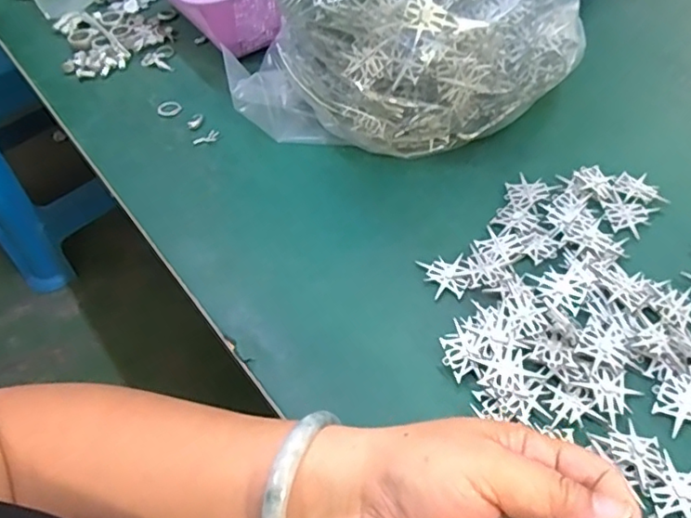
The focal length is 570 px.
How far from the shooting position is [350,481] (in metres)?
0.231

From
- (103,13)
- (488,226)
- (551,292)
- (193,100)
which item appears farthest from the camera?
(103,13)

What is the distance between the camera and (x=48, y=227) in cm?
124.6

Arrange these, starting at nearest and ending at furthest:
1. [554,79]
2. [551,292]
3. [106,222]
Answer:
[551,292] < [554,79] < [106,222]

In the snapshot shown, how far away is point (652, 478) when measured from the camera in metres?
0.292

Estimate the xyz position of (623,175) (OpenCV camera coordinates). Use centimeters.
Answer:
(21.0, -6.3, 42.7)

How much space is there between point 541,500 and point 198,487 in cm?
14.3

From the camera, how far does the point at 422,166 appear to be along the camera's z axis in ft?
1.520

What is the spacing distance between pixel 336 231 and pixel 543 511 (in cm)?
25.5

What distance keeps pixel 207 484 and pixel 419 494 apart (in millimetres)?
96

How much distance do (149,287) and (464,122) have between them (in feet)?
3.127

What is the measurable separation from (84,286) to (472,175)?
1.059m

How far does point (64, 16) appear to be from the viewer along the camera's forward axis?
0.622 meters

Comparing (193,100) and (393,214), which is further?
(193,100)

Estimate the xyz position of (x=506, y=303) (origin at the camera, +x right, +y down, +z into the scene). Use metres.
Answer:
(0.102, 0.028, 0.358)

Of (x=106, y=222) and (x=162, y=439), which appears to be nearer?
(x=162, y=439)

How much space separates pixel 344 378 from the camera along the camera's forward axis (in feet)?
1.146

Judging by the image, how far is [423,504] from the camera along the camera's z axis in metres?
0.210

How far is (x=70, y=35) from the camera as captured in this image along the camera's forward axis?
0.603 m

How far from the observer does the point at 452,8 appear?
40.4 centimetres

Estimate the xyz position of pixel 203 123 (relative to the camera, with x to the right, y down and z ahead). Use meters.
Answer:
(-0.126, -0.120, 0.507)

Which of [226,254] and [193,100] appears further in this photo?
[193,100]

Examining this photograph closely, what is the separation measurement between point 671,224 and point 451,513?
29.7cm
